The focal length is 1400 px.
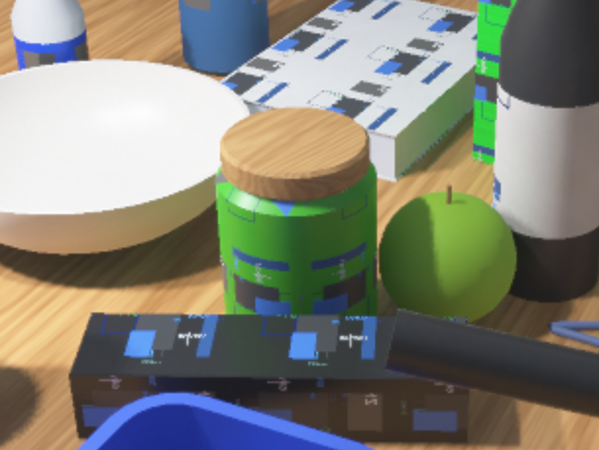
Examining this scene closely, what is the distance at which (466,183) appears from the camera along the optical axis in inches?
33.42

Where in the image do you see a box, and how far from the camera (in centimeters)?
(266, 372), 63.0 centimeters

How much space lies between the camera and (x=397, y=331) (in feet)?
1.55

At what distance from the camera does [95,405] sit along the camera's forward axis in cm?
64.3

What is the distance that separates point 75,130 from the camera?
88.5 cm

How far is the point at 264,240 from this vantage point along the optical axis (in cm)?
65.5

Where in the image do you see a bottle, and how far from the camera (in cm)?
(558,89), 67.2 cm
